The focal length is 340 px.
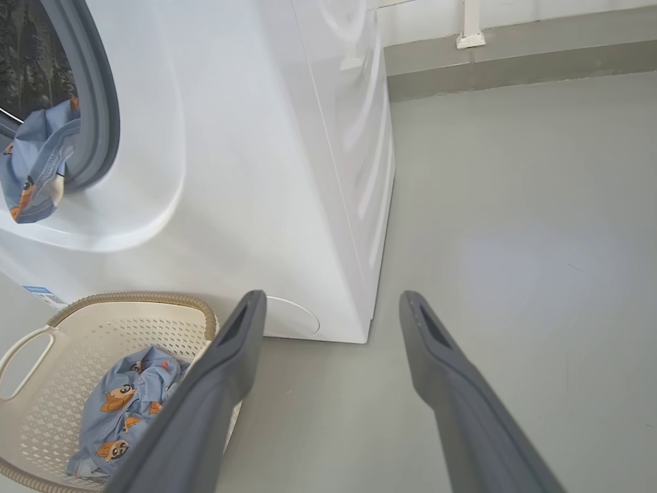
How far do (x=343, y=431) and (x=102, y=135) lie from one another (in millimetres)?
408

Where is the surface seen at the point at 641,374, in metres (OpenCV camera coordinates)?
(0.350, 0.144, 0.368)

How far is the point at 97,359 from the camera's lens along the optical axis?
0.503 m

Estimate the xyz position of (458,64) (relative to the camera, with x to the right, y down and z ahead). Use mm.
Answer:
(313, -440, 805)

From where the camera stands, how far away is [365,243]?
17.01 inches

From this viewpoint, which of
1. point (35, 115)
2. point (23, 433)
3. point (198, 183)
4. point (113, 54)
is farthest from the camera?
point (23, 433)

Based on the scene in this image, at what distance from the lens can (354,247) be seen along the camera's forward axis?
15.00 inches

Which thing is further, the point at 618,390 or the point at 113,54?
the point at 618,390

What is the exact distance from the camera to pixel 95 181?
33.8 cm

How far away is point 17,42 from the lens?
0.439 metres

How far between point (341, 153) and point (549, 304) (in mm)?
356

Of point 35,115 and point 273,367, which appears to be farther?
point 273,367

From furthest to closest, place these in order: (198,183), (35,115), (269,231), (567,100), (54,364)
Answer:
(567,100)
(54,364)
(35,115)
(269,231)
(198,183)

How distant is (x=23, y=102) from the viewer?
418 millimetres

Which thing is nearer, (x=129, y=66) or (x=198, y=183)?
(x=129, y=66)

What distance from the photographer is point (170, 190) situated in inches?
12.02

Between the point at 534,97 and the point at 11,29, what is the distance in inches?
39.00

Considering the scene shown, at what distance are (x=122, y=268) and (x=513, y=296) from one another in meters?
0.529

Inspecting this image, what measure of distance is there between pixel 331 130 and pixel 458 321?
32.4 cm

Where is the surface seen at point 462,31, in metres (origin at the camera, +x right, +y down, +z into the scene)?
(0.354, -0.564, 0.873)

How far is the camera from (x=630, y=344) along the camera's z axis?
39.3 cm

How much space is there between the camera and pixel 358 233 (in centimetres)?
39.9

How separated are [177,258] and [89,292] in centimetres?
24.0
